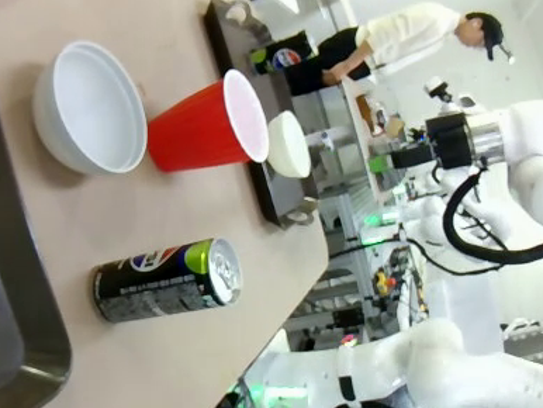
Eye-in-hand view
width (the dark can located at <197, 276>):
50 millimeters
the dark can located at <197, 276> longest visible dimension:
127 millimeters
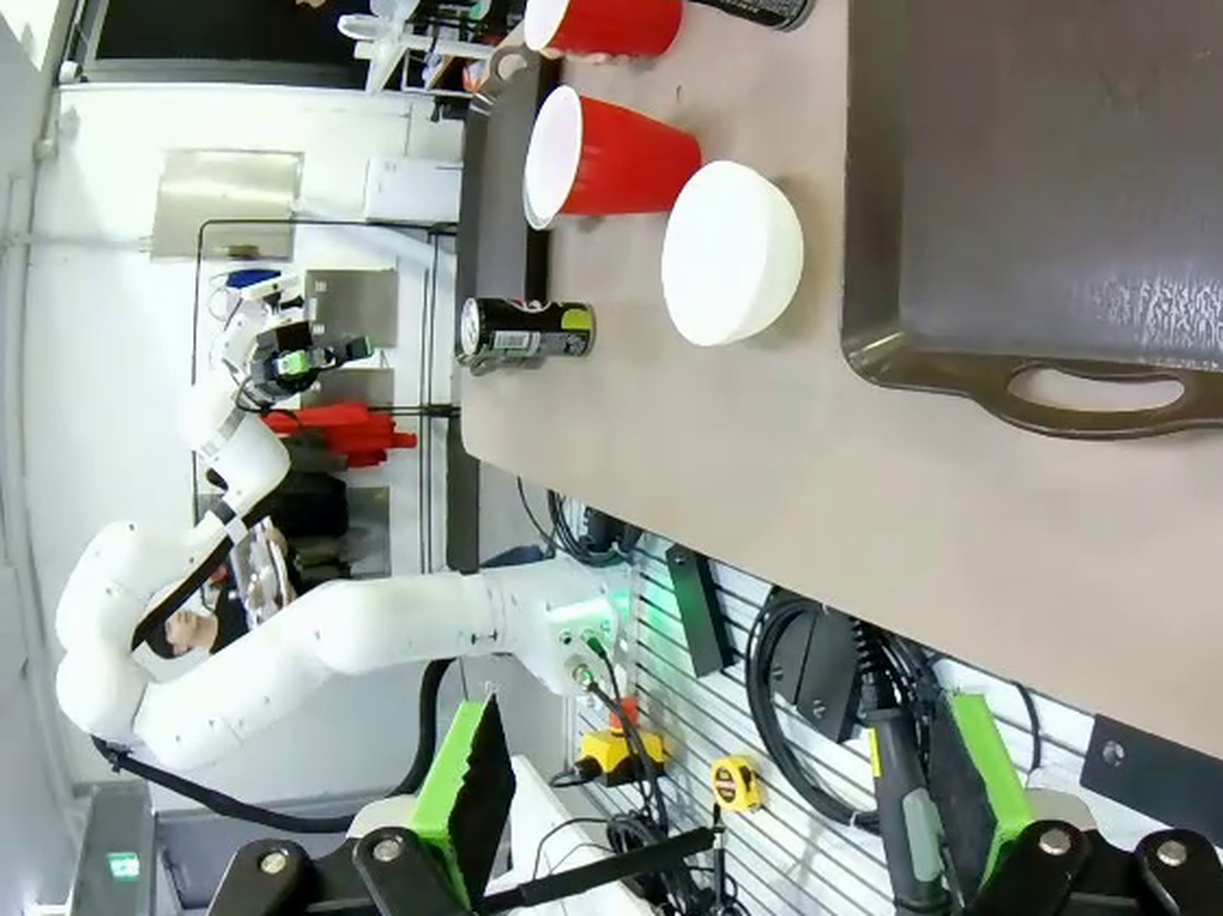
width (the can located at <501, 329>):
51 millimeters
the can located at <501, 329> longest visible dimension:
120 millimeters
